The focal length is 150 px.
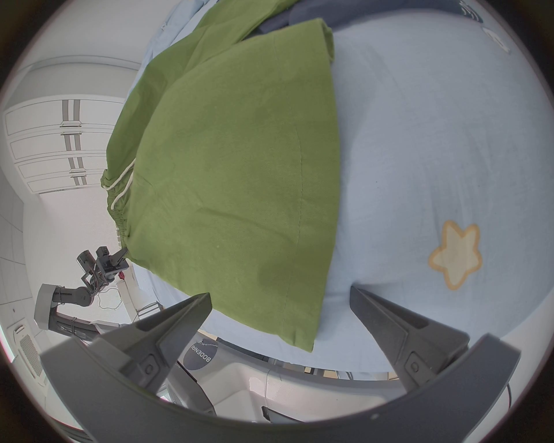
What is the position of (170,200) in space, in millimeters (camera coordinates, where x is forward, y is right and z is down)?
(158, -128, -26)

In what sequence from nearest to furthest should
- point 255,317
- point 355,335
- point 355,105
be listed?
point 355,105 → point 355,335 → point 255,317

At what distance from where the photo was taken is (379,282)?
0.244 ft

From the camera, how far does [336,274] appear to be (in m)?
0.09

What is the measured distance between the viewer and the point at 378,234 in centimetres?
7.1

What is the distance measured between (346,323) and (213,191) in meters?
0.14

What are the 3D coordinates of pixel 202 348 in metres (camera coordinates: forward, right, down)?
(0.209, -0.136, 0.235)

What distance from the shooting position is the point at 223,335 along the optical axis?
0.17 metres

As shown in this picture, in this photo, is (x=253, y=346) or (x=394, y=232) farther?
(x=253, y=346)

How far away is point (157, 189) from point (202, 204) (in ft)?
0.36

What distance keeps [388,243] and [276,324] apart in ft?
0.35

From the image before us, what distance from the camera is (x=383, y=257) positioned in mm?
71

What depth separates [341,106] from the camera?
0.07 m

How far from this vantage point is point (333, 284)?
0.09m

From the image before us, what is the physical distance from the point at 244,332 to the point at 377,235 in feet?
0.53

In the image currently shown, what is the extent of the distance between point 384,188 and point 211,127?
5.32 inches

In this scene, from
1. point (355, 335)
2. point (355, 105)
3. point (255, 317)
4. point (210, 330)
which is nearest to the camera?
point (355, 105)

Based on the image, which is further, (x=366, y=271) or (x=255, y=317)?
(x=255, y=317)

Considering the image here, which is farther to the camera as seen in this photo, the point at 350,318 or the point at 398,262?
the point at 350,318

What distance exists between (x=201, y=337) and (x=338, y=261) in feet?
1.09

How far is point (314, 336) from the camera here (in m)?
0.10

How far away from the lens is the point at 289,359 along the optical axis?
118mm

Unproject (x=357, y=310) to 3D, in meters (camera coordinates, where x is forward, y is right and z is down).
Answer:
(0.077, 0.050, 0.055)
